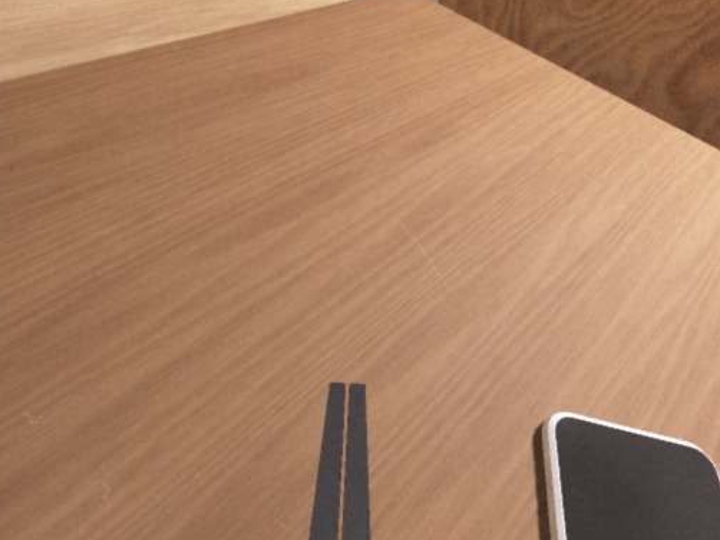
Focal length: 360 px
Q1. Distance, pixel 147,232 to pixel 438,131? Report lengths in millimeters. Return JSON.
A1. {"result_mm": 216}

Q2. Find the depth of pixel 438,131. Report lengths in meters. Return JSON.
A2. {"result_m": 0.282}

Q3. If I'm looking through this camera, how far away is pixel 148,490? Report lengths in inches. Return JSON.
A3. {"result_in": 5.2}

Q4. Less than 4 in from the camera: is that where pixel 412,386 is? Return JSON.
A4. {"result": false}

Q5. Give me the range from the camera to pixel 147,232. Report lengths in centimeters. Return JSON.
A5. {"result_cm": 19.5}

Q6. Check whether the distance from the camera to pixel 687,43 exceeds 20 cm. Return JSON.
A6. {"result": true}

